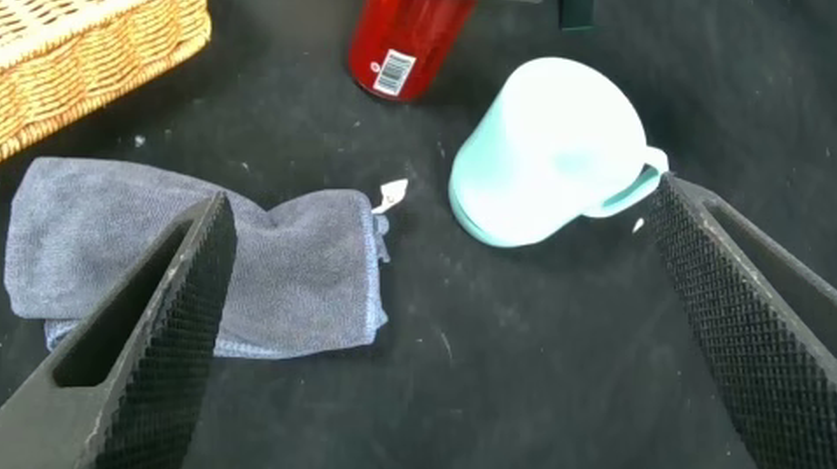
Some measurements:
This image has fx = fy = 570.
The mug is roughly 7.8 centimetres across.
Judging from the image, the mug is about 11.2 centimetres long.
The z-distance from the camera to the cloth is 25.3 centimetres.
